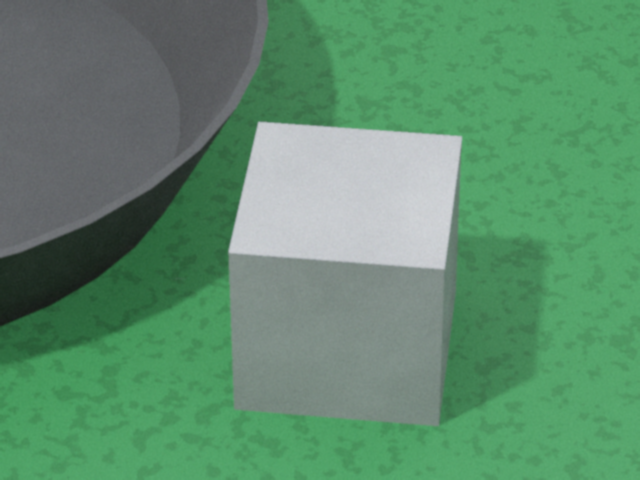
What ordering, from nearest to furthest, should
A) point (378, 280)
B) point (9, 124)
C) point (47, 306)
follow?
point (378, 280), point (47, 306), point (9, 124)

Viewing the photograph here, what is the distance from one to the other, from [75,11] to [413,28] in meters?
0.11

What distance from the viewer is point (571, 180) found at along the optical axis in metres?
0.77

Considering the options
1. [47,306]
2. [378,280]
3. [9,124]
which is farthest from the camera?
[9,124]

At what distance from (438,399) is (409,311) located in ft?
0.10

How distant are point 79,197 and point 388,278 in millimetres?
133

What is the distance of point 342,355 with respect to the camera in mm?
681

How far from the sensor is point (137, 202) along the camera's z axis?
2.299 feet

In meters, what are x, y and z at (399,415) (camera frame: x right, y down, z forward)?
(0.021, 0.046, 0.692)

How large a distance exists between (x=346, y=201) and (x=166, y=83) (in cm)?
14.1

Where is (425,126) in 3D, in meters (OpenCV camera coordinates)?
(0.032, -0.034, 0.793)

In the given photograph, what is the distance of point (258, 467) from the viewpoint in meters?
0.68

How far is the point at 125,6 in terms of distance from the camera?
2.722 feet

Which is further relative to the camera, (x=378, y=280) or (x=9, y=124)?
(x=9, y=124)

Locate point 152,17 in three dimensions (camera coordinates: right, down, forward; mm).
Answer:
(-52, -69, 820)

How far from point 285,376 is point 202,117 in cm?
10.8

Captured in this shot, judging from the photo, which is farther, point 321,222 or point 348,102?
point 348,102

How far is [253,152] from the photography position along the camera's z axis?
2.279 feet

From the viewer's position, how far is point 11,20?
0.83 meters

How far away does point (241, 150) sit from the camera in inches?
30.87

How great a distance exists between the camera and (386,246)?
0.67 meters

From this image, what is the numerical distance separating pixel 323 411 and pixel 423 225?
60mm
